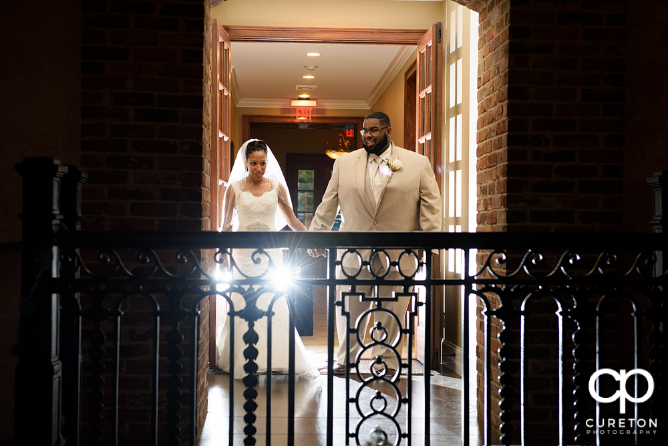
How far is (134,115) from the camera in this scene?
2740 millimetres

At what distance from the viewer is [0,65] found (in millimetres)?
2777

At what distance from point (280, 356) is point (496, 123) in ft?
8.19

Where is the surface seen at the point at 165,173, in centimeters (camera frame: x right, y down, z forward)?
(-85, -25, 275)

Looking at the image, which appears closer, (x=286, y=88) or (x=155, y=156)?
(x=155, y=156)

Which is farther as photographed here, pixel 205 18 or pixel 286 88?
pixel 286 88

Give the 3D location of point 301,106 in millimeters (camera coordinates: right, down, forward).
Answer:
(-606, -2173, 10195)

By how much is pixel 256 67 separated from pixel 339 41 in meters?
3.54

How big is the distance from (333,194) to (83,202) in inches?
71.4

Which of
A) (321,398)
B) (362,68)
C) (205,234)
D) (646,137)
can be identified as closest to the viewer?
(205,234)

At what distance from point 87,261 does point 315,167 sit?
36.6 ft

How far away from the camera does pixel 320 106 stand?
10945 mm

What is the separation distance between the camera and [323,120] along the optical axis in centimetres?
1081

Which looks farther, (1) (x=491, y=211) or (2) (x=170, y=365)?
(1) (x=491, y=211)

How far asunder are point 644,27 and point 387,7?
8.59 feet

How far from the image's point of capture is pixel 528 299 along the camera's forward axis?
192 centimetres

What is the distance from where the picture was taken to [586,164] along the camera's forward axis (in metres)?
2.83

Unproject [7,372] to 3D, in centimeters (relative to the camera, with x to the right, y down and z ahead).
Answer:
(-172, 79, 287)

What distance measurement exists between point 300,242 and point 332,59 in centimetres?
633

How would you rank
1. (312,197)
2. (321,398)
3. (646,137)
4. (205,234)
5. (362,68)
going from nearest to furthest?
(205,234)
(646,137)
(321,398)
(362,68)
(312,197)

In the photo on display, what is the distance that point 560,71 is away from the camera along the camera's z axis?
9.27ft

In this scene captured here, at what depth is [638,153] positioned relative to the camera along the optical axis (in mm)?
2754

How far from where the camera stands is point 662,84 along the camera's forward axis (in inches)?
103
